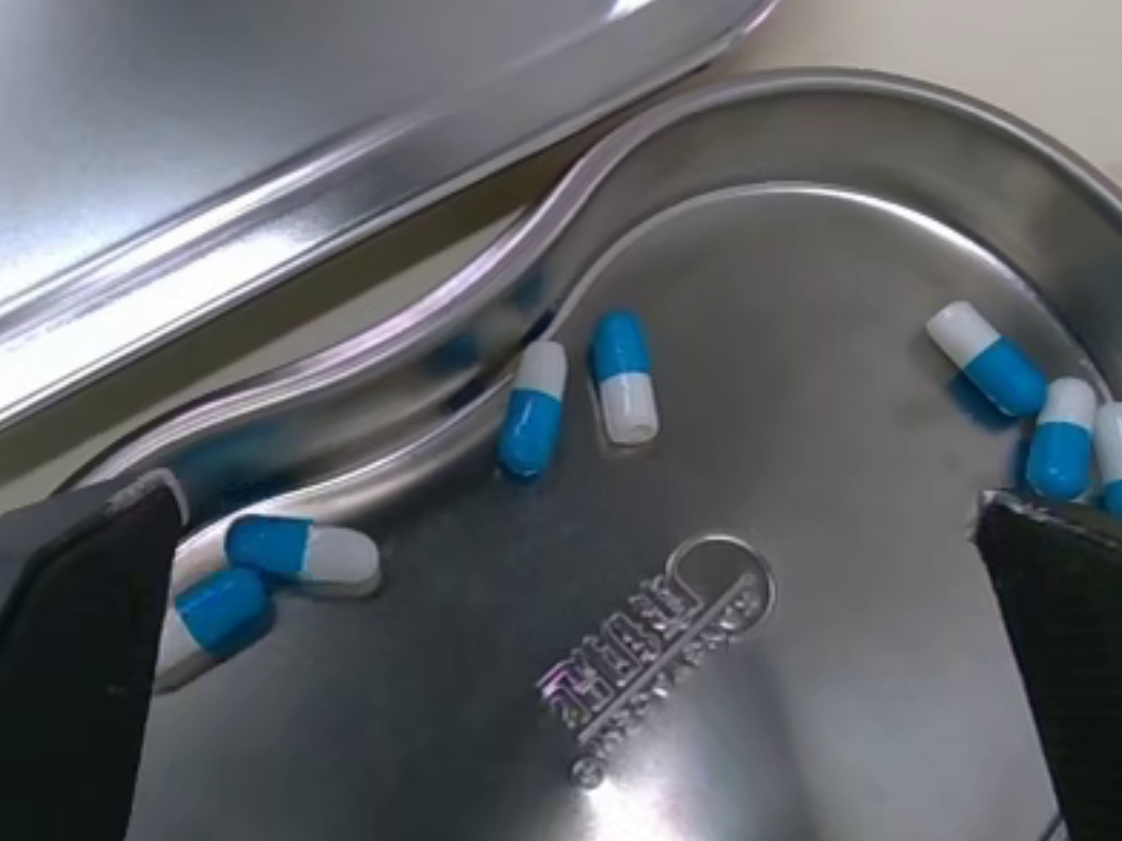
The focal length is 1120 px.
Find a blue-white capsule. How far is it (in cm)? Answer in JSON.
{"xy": [991, 360], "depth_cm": 16.3}
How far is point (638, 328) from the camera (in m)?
0.164
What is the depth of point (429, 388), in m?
0.156
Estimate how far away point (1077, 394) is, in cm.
16.2
